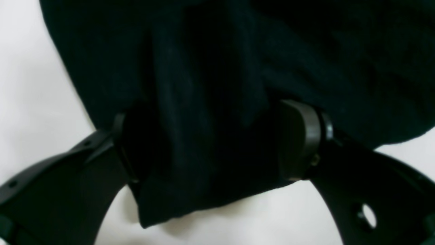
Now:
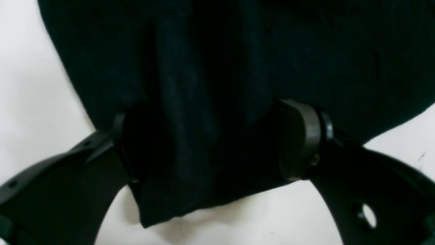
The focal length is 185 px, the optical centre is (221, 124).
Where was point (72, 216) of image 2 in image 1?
on the gripper
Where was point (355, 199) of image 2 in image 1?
on the gripper
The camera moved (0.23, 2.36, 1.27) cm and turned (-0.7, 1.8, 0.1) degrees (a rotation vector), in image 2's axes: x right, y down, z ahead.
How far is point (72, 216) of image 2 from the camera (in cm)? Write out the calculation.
Match in image 1: it moves with the camera, so can't triangulate
Estimated depth ≈ 6.0 cm
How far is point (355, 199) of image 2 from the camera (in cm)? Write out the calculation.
Match in image 1: it moves with the camera, so can't triangulate
Estimated depth ≈ 6.2 cm
